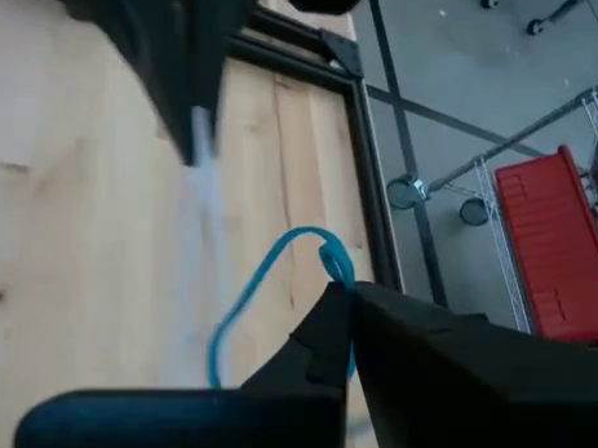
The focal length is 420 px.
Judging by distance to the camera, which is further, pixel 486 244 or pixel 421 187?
pixel 486 244

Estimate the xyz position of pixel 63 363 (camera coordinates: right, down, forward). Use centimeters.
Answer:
(-15.5, 9.2, 27.5)

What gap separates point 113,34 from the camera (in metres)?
0.153

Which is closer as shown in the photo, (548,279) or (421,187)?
(548,279)

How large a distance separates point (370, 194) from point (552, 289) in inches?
35.41

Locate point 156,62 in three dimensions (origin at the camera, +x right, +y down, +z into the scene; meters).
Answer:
(-0.044, -0.050, 0.130)

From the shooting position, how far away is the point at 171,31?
0.131 meters

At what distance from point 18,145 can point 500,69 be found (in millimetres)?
2885

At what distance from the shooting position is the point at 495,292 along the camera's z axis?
5.592ft

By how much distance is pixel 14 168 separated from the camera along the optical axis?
0.305 meters

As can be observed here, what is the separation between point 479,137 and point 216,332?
7.018ft

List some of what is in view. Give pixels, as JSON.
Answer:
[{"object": "blue rubber band", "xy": [271, 276]}]

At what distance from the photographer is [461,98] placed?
2210mm

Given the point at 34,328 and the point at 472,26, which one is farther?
the point at 472,26

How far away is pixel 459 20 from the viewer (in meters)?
2.577

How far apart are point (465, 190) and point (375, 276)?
117.8cm

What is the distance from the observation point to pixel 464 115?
7.052 ft

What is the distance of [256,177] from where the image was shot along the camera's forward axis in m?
0.413
